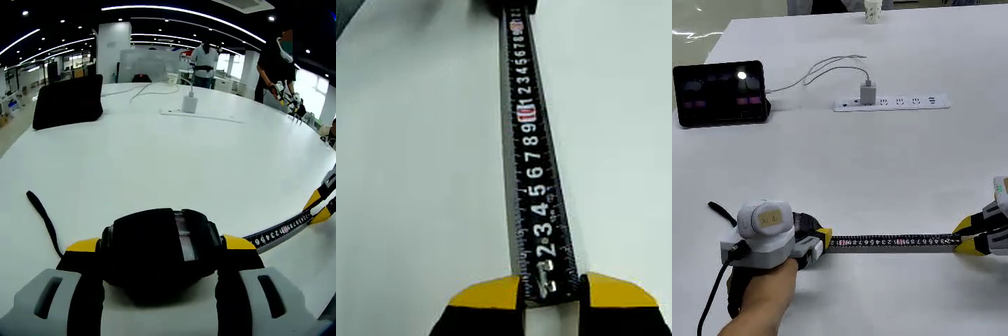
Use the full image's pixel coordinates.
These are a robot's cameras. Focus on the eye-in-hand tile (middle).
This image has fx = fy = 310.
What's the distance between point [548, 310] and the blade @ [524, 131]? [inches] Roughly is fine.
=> about 4in
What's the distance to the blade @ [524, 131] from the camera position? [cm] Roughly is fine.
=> about 17cm
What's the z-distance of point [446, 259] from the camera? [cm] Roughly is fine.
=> about 15cm
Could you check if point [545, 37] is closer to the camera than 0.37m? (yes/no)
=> yes
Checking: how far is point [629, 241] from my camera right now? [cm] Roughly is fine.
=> about 14cm
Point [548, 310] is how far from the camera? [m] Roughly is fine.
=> about 0.12m
